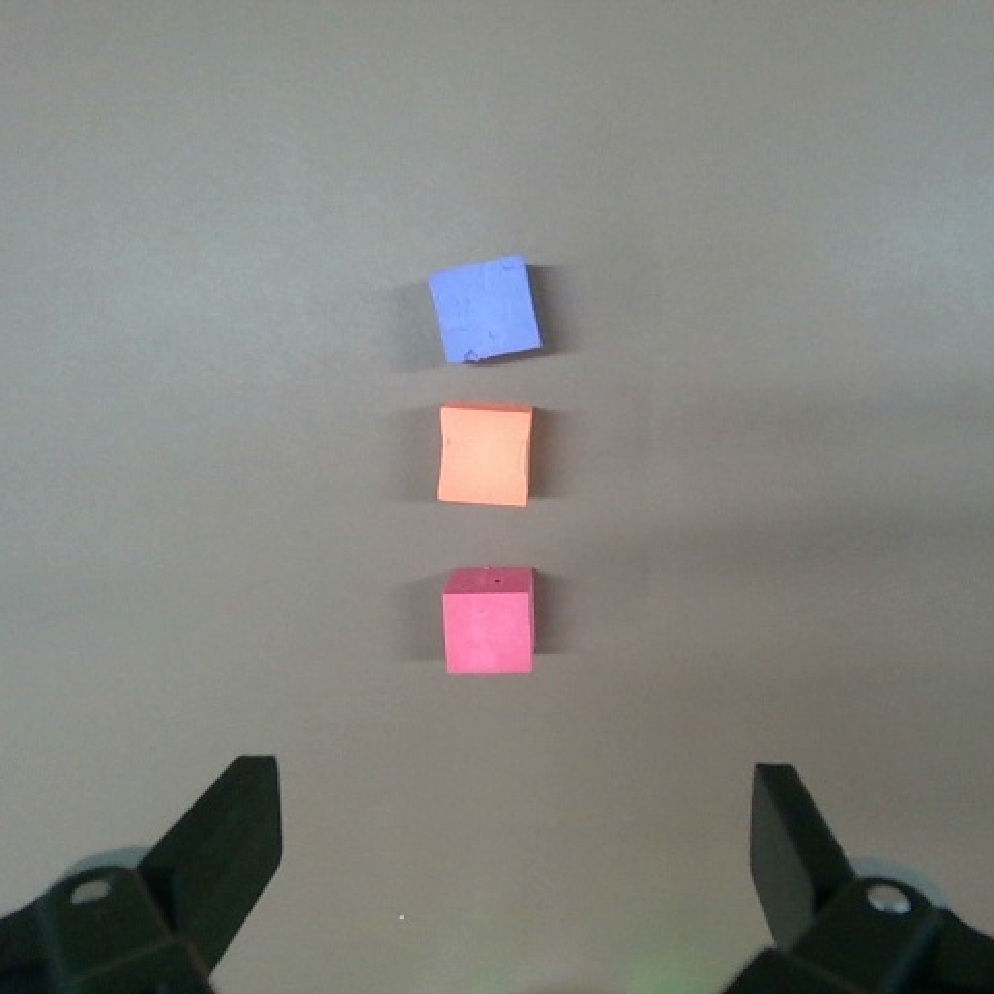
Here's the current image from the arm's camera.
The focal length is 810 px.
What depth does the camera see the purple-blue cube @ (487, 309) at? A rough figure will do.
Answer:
52 centimetres
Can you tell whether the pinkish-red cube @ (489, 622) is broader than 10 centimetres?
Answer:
no
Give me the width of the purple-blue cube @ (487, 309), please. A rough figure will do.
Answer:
6 centimetres
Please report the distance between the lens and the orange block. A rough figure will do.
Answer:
54 centimetres
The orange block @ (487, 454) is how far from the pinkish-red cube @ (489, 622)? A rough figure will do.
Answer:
12 centimetres
